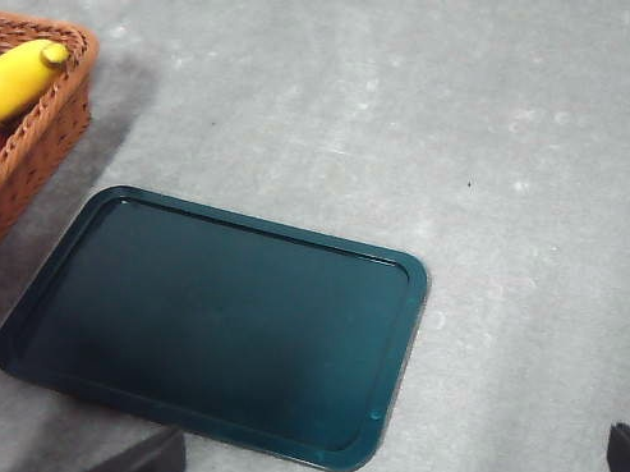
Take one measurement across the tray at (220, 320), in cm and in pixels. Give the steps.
True size ~ 27.3 cm
Opposite edges: (40, 269), (403, 372)
Apparent size = sqrt((403 - 40)**2 + (372 - 269)**2) = 377 px
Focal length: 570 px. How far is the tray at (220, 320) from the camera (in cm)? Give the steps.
Depth = focal length * true size / apparent size = 570 * 27.3 / 377 = 41.3 cm
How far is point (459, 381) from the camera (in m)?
0.380
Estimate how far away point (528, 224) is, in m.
0.443
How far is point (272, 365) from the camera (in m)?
0.382
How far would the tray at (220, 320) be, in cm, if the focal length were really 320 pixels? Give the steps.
Depth = focal length * true size / apparent size = 320 * 27.3 / 377 = 23.2 cm
